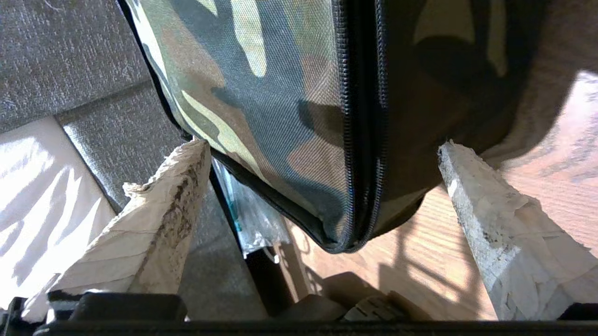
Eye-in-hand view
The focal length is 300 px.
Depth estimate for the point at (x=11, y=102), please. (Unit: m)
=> 0.494 meters
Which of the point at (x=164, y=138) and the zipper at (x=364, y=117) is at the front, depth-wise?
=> the zipper at (x=364, y=117)
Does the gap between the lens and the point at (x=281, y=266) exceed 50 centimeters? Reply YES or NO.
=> YES
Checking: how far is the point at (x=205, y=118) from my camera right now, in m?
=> 0.257 meters
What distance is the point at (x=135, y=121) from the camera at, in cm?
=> 63.0 centimeters
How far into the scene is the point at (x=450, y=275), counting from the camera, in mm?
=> 360 millimeters
